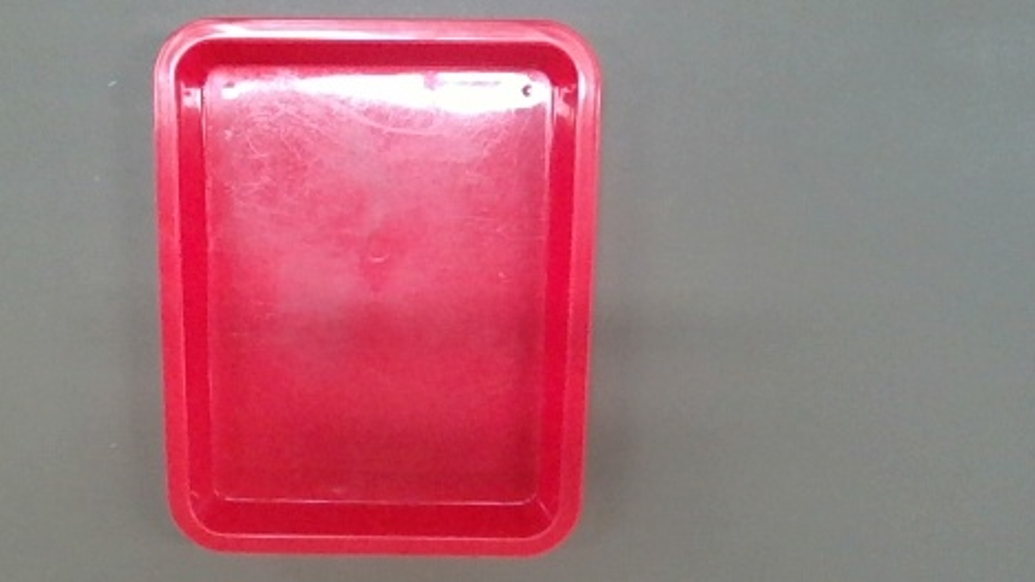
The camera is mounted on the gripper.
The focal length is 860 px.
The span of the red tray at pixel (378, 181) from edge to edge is 263mm.
